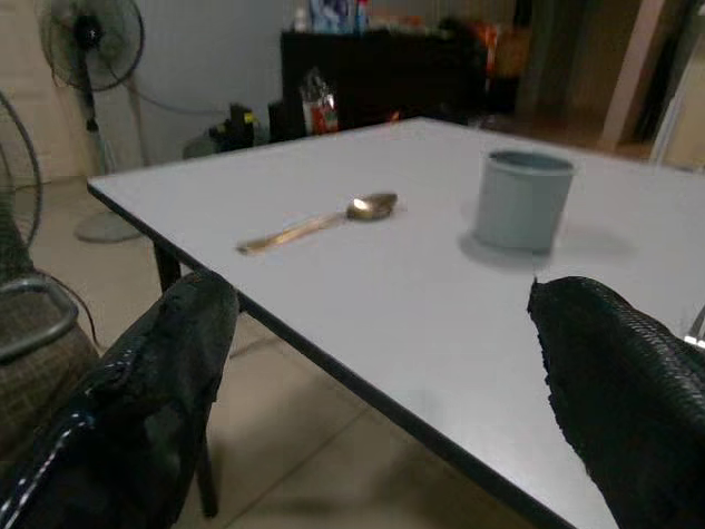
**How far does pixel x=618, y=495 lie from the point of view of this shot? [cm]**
~7.2cm

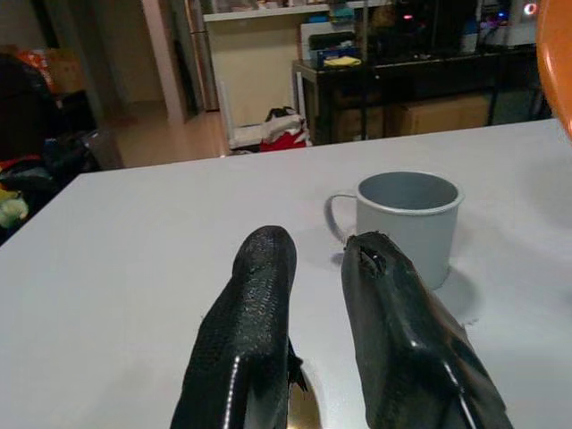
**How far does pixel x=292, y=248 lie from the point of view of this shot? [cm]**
~8.8cm

